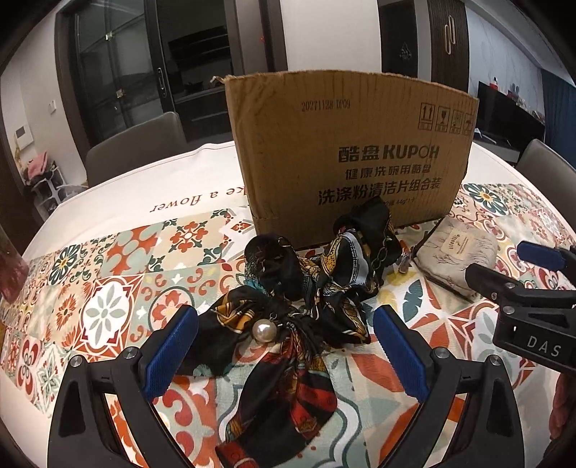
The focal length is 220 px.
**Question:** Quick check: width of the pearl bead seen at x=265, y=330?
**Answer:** 1.7 cm

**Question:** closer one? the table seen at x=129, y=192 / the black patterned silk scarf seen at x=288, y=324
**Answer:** The black patterned silk scarf

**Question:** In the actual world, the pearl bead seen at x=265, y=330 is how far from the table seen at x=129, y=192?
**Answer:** 41.9 cm

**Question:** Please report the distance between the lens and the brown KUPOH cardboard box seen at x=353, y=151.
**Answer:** 14.3 cm

